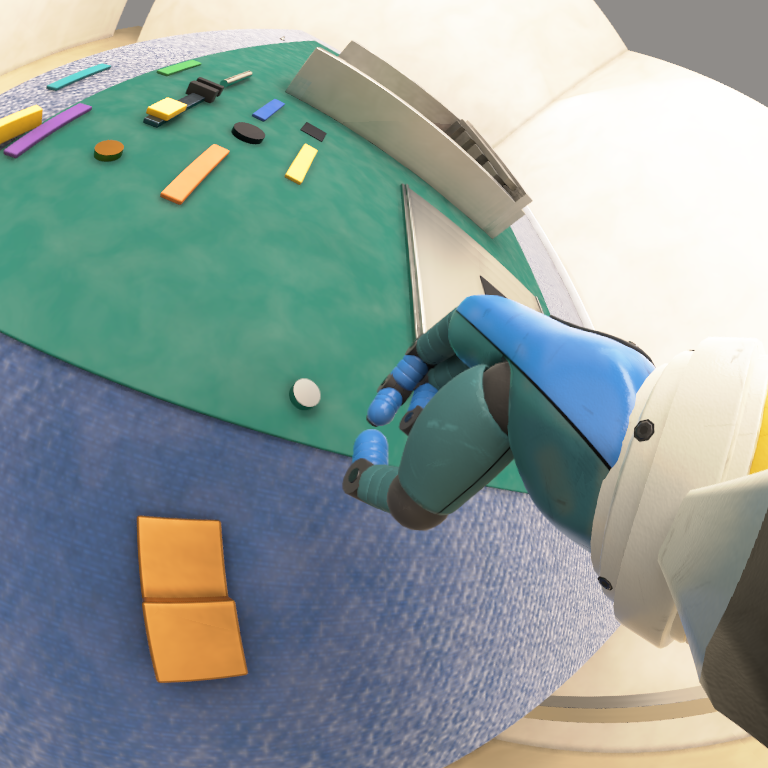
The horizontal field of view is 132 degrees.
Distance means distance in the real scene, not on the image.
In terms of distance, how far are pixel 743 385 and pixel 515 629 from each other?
0.385 meters

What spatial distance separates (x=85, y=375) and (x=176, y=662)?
16.8 centimetres

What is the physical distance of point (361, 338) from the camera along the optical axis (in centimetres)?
31.2

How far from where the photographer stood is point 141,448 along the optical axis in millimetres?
157

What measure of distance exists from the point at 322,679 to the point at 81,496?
185 mm

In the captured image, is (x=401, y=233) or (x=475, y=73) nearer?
(x=401, y=233)

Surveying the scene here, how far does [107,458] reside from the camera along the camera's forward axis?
14.1cm

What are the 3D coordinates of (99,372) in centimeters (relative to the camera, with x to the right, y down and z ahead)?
(-17.2, -0.7, 15.1)

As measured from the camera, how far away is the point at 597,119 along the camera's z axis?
1.512 meters

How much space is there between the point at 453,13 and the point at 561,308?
257.5 centimetres

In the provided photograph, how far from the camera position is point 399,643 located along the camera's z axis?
20.2 centimetres

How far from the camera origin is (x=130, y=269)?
0.185 m

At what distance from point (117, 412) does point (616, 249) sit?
1890 millimetres

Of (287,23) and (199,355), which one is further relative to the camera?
(287,23)

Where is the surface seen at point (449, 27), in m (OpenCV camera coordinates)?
(0.508, -2.762, 1.487)

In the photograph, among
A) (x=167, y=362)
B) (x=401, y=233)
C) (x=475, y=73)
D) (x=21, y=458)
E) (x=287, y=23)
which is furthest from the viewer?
(x=475, y=73)

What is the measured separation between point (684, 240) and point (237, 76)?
1.753m

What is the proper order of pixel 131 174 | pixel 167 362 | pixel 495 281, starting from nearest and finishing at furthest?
1. pixel 167 362
2. pixel 131 174
3. pixel 495 281

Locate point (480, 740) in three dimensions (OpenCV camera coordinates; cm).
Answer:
(9.6, 35.5, 18.5)

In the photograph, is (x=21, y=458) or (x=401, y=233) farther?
(x=401, y=233)

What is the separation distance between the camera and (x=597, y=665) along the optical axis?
763 mm

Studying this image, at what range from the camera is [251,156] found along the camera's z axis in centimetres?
32.5

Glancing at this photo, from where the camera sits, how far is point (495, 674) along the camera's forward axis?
0.779 ft
